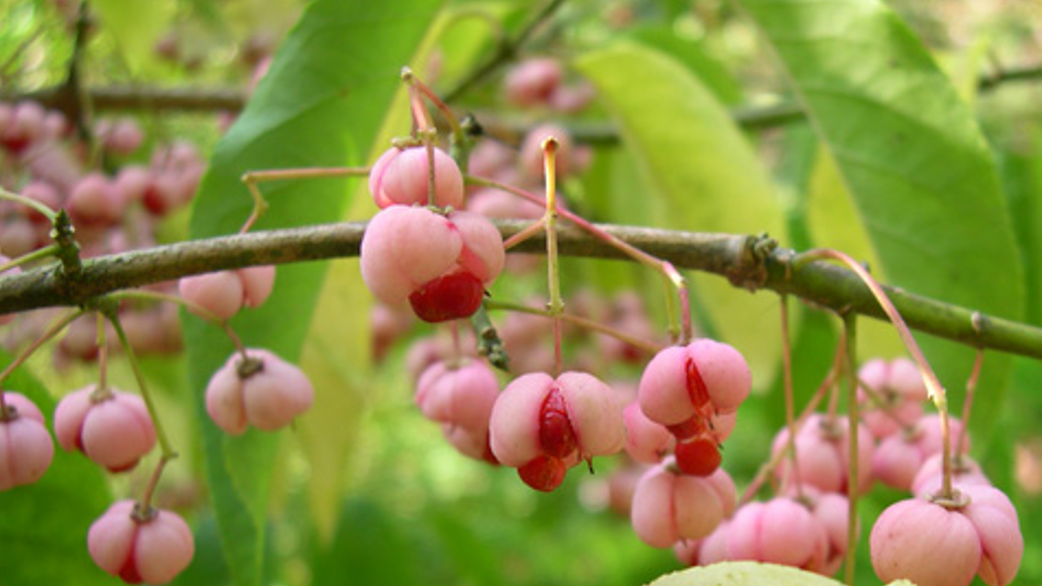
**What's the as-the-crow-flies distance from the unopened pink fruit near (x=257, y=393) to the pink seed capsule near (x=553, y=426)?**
4.3 cm

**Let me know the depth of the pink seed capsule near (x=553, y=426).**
16.9 cm

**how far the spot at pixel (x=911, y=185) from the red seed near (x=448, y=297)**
8.1 cm

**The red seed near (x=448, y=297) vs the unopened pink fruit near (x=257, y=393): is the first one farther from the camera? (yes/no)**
no

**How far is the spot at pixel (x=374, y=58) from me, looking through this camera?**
22.9 cm

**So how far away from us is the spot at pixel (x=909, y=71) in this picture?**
23.1 cm

